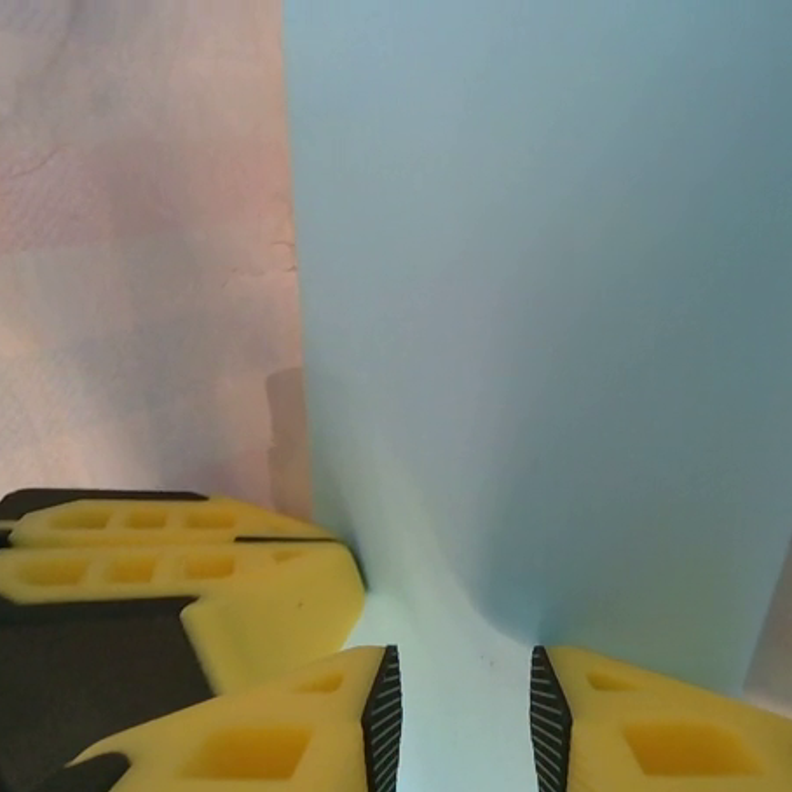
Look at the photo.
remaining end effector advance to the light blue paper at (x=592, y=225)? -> 0.020 metres
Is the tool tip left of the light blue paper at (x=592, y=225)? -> yes
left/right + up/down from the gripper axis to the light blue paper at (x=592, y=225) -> right: 0.016 metres; up: 0.057 metres
